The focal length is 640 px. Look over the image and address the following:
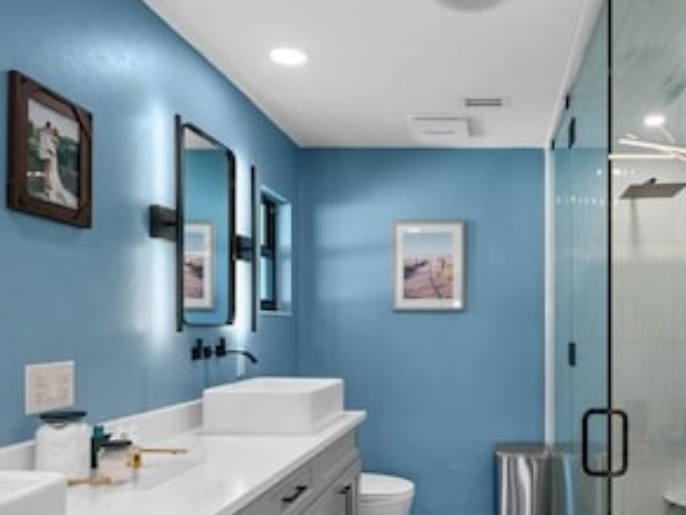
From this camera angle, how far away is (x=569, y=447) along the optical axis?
280 cm

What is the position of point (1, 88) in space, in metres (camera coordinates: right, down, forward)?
(-0.79, -0.39, 1.82)

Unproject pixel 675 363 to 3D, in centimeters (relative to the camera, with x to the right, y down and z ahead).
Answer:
(110, 34, 192)

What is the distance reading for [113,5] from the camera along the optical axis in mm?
2292

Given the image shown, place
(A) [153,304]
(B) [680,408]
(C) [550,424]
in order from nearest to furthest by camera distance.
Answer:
(B) [680,408]
(A) [153,304]
(C) [550,424]

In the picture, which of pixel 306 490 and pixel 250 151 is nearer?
pixel 306 490

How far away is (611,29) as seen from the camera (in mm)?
1981

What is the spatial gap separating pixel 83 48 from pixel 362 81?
47.9 inches

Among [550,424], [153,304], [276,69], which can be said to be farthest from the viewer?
[550,424]

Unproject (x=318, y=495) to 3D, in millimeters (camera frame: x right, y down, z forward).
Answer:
(-75, 851, 2268)

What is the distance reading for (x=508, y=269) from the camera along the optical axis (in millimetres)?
3778

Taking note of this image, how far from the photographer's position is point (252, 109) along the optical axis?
11.2 ft

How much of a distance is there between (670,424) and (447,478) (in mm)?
1990

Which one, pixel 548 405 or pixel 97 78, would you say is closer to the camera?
pixel 97 78

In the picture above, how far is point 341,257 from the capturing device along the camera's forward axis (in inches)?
158

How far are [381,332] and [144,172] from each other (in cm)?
189

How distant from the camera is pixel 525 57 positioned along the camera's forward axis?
260 centimetres

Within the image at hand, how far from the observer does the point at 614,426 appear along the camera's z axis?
1.93 m

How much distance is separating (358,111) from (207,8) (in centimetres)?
111

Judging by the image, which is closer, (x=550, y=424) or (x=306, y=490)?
(x=306, y=490)

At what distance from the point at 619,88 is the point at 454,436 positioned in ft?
7.85

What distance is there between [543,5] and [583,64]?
41 centimetres

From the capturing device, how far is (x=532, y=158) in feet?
12.6
